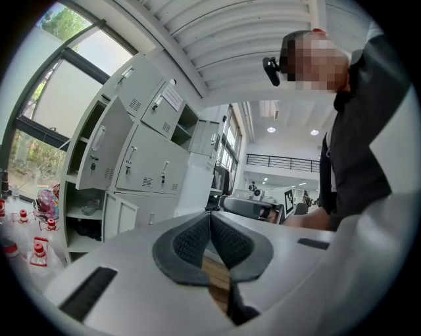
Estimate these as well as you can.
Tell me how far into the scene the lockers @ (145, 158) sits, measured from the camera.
0.630 metres
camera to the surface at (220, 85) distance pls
1.613 metres
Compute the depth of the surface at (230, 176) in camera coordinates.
2.994 metres
